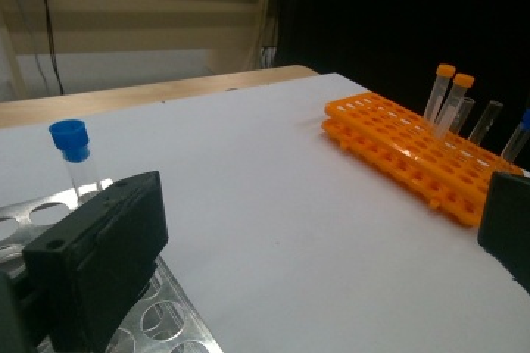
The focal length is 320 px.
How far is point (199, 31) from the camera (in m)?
1.634
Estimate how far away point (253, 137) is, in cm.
42.7
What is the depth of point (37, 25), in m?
1.217
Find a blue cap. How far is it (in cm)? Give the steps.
Pixel: (68, 133)
Edge pixels: (65, 121), (77, 162)
Span in pixels = √((77 − 65)² + (162 − 121)²) = 43 px
Real span ≈ 2.2 cm
Distance = focal length × real span / span in pixels = 320 × 2.2 / 43 = 16.4 cm
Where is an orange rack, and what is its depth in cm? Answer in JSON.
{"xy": [443, 168], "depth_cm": 37.0}
